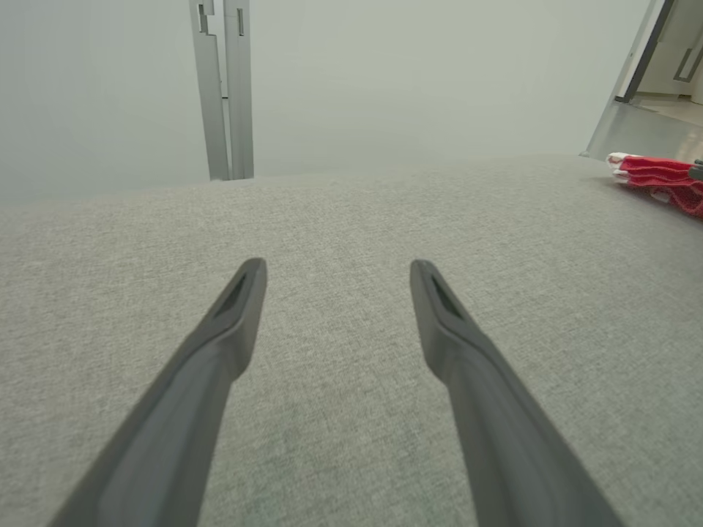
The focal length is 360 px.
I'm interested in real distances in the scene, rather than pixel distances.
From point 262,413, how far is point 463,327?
0.093 meters

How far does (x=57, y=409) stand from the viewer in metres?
0.128

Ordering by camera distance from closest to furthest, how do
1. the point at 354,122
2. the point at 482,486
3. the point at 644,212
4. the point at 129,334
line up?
the point at 482,486 → the point at 129,334 → the point at 644,212 → the point at 354,122

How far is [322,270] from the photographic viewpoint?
0.216 m

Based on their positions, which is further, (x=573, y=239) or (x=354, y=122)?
(x=354, y=122)

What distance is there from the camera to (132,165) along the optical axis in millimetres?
550

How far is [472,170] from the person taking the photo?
1.379 feet

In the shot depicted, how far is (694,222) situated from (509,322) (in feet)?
1.005

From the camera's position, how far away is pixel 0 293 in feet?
0.559

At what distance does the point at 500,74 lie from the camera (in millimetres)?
757

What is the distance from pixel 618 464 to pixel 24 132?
702mm

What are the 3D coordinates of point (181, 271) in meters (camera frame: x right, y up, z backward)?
(-0.097, -0.005, -0.200)

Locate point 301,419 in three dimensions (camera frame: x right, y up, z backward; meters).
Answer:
(-0.019, -0.061, -0.140)

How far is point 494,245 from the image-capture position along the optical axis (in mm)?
265

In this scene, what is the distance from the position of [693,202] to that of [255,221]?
17.01 inches

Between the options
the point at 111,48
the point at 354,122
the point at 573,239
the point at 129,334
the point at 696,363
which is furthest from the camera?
the point at 354,122

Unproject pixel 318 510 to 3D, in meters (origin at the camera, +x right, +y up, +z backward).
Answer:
(-0.011, -0.081, -0.117)

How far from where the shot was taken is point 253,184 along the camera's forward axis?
324mm

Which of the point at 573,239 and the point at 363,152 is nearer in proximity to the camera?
the point at 573,239

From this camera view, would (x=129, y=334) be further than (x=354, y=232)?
No

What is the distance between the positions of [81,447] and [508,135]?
96.4 centimetres

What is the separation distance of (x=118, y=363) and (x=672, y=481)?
0.756 feet

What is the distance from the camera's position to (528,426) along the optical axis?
6.3cm
